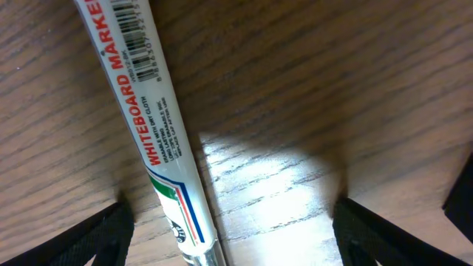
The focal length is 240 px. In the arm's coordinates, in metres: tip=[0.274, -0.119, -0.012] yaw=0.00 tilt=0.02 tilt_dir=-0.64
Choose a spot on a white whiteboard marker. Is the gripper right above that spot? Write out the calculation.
White whiteboard marker: at (148, 117)
Going straight down, the gripper lands at: (233, 214)
Offset right in the picture ≈ -0.023 m
Offset up in the picture ≈ 0.049 m
Picture right, in the arm's axes = (cos(yaw), sin(yaw)) = (cos(0.00), sin(0.00)) = (1.000, 0.000)
Picture up, in the arm's axes = (-sin(yaw), cos(yaw)) = (0.000, 1.000)
Move = offset right * picture right + offset up * picture up = -0.023 * (1.000, 0.000) + 0.049 * (0.000, 1.000) = (-0.023, 0.049) m
Target = tip + move = (0.274, -0.119) + (-0.023, 0.049) = (0.251, -0.070) m
Distance to move = sqrt((-0.023)^2 + 0.049^2) = 0.054 m
Lined up (within 0.02 m)? 0.054 >= 0.02, so no
